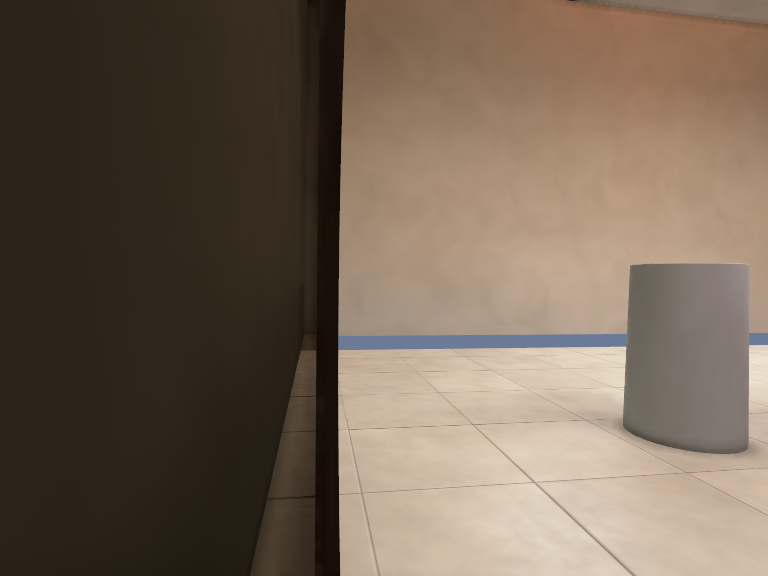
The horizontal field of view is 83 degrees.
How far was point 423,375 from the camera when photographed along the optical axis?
2.111m

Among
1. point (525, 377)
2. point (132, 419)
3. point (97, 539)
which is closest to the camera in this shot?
point (97, 539)

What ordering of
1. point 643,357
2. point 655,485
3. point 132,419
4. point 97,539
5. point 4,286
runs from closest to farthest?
point 4,286 < point 97,539 < point 132,419 < point 655,485 < point 643,357

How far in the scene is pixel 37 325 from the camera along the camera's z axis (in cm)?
15.6

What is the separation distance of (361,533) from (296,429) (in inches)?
23.12

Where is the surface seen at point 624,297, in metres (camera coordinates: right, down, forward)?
(2.164, 0.085, 3.908)

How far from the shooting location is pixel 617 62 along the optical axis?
3847 mm

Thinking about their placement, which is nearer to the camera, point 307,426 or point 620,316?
point 307,426

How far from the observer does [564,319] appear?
3.824 meters

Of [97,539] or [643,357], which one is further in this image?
[643,357]

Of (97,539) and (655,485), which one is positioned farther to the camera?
(655,485)

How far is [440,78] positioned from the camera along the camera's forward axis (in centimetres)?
360.6

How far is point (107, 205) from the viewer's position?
0.207m

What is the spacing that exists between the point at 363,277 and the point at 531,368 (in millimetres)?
1639

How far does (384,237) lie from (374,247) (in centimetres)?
11.7

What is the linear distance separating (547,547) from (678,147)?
435.8 cm

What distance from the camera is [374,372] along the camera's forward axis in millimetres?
2164

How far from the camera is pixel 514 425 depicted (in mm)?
1398

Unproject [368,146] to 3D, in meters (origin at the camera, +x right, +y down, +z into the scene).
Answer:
(-0.126, -1.149, 3.527)

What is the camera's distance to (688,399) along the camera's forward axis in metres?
1.207

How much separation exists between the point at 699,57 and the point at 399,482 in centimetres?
484.6

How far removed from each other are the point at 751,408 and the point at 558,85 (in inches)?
121.23

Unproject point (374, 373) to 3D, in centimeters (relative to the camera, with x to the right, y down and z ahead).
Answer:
(-4.7, 42.2, 214.1)
